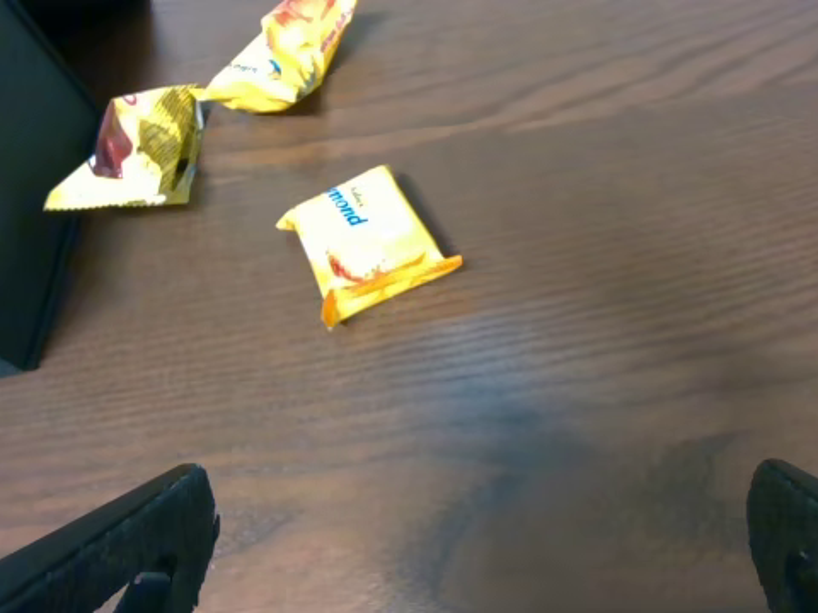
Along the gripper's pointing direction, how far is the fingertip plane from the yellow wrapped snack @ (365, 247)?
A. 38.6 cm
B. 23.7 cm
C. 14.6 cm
C
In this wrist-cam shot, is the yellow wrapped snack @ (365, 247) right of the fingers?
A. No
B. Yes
A
